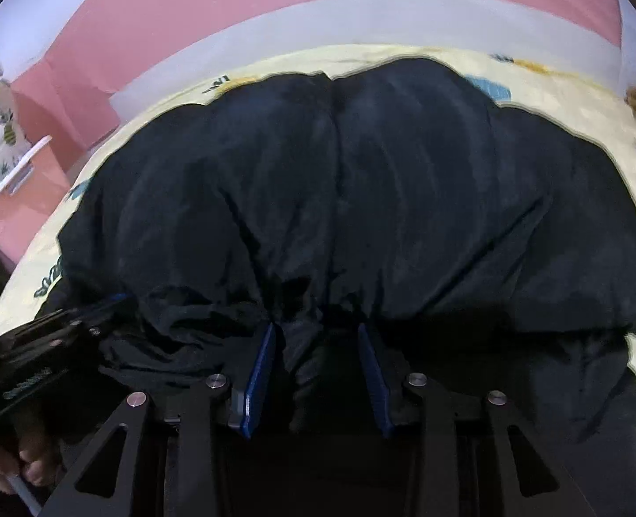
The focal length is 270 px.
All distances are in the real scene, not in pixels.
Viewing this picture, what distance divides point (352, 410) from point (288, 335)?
0.143 feet

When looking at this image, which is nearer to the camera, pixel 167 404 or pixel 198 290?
pixel 167 404

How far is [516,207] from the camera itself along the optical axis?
0.330 ft

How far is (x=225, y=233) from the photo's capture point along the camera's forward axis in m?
0.126

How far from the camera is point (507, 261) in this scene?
10.1cm

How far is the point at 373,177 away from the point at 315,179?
0.026 metres

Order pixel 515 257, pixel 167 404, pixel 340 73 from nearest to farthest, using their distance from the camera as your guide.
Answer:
pixel 167 404
pixel 515 257
pixel 340 73

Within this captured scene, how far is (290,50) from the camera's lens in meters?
0.533

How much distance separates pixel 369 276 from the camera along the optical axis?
114 mm

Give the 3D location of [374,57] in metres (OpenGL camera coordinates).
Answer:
(0.125, 0.440, -0.471)

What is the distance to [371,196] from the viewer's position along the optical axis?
11.5 cm

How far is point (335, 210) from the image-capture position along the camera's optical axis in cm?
11.6

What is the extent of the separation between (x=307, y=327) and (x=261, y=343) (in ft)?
0.094

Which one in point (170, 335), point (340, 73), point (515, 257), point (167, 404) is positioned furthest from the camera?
point (340, 73)

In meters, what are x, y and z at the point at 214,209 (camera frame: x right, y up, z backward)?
(-0.051, 0.024, -0.127)

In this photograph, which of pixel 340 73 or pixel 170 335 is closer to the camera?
pixel 170 335

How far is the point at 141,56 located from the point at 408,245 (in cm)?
95.5

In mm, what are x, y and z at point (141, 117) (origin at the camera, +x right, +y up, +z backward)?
(-529, 427, -615)

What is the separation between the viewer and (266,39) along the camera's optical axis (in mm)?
513

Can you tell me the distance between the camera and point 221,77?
0.586 meters

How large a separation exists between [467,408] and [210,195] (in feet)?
0.456

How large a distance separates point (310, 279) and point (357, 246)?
0.025 metres
